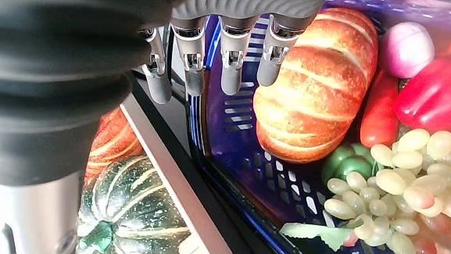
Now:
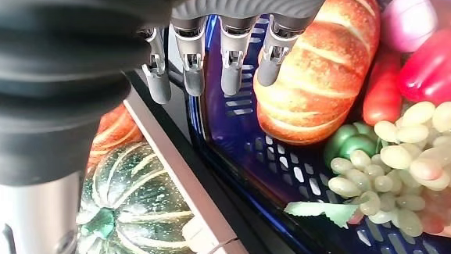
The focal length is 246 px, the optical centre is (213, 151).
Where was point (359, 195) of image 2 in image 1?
[354, 218]
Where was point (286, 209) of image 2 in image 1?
[282, 230]
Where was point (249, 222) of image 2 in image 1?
[246, 239]
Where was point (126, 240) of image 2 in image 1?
out of view
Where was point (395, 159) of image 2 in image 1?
[389, 185]
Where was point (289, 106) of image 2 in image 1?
[287, 128]
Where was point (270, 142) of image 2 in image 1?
[269, 158]
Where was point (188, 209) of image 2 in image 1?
[185, 225]
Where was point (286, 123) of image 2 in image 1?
[284, 142]
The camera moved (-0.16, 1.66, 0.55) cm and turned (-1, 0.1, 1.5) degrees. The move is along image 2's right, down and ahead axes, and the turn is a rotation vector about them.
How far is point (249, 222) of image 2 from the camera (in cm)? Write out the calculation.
Match in image 1: (246, 239)
Lens distortion: small
Corrected for the turn = (246, 239) rotated by (1, -0.1, -1.5) degrees = (248, 233)
Disparity in y = 233 − 222 = 11 px
Pixels from centre = 233 − 151 = 82 px
Depth = (focal length × move down − pixels from centre × move ahead) ÷ disparity = (246 × 1.66 − 82 × 0.55) ÷ 11 = (408.36 − 45.1) ÷ 11 = 363.26 ÷ 11 = 33.0 cm
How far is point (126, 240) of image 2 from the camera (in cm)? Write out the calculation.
Match in image 1: out of view, so can't triangulate
Estimated depth ≈ 30.6 cm
